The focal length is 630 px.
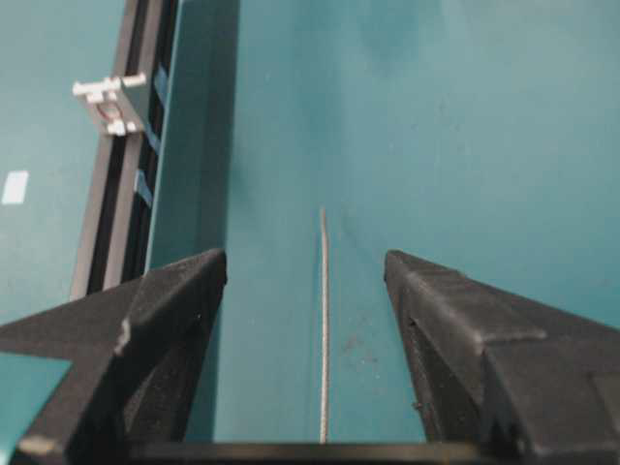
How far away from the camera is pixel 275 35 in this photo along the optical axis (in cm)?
32.7

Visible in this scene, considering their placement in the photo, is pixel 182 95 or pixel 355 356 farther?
pixel 182 95

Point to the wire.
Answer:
[325, 321]

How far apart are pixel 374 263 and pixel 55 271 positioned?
0.458ft

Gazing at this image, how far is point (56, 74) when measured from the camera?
0.333 metres

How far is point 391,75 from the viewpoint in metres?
0.305

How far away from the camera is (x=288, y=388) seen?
24.1 cm

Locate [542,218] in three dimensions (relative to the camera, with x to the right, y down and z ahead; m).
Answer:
(0.097, -0.010, 0.259)

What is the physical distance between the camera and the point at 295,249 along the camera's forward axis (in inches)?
10.56

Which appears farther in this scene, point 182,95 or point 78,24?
point 78,24

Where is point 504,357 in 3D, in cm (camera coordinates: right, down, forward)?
(2.5, 1.5, 8.1)

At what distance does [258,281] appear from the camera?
0.865ft

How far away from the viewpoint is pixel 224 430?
23.7cm

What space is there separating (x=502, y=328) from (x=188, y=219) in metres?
0.211

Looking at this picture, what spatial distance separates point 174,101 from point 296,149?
7.1cm

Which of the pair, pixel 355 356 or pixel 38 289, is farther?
pixel 38 289

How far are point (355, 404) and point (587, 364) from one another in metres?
0.163

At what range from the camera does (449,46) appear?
0.309 m
